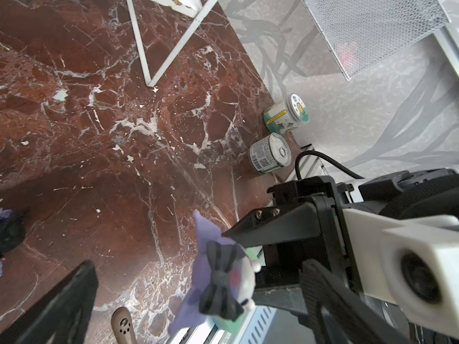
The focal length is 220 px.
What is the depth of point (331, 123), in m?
0.68
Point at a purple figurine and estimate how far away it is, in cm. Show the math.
Pixel: (223, 267)
Edge pixels: (191, 274), (254, 288)
Apparent span = √((254 − 191)² + (288 − 274)²) = 65 px
Real span ≈ 3.2 cm
Distance = focal length × real span / apparent span = 220 × 3.2 / 65 = 10.8 cm
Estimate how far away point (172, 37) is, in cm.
49.6
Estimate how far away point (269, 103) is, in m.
0.67
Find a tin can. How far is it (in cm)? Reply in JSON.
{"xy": [270, 151], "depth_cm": 46.1}
